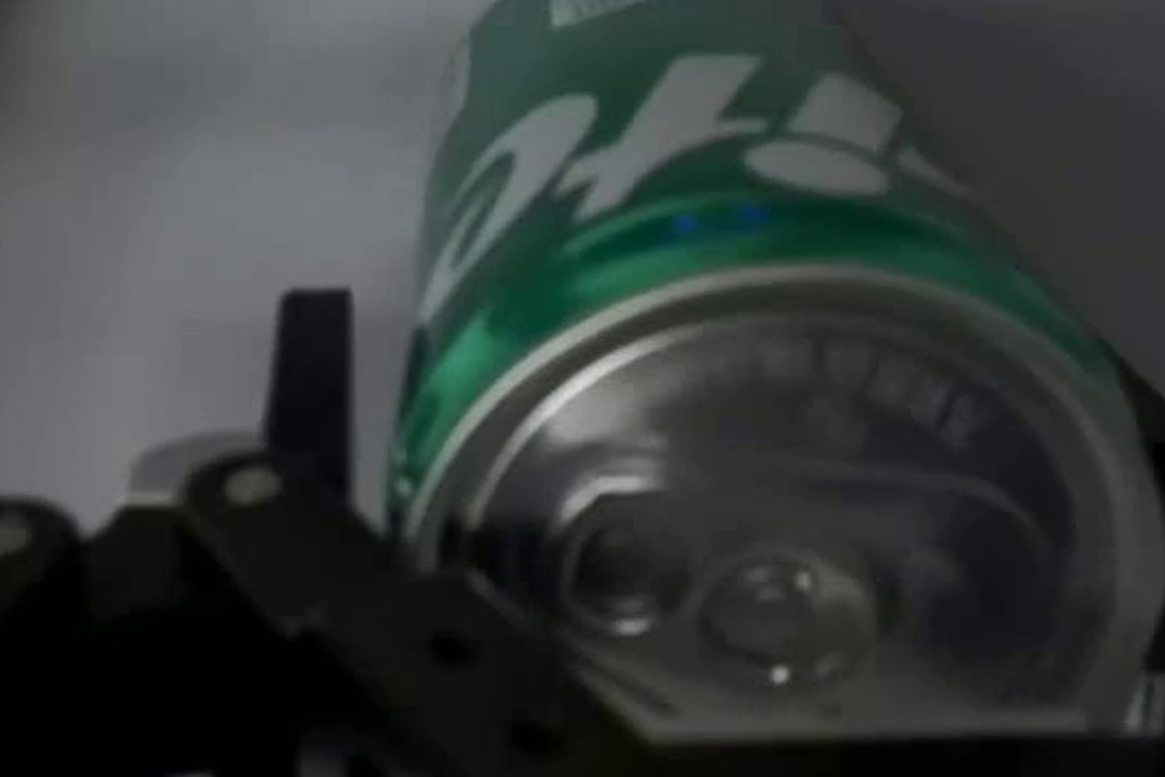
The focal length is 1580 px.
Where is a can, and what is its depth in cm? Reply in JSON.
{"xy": [775, 452], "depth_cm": 12.3}
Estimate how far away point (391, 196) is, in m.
0.214
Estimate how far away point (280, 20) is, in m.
0.204
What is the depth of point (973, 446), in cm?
12.2
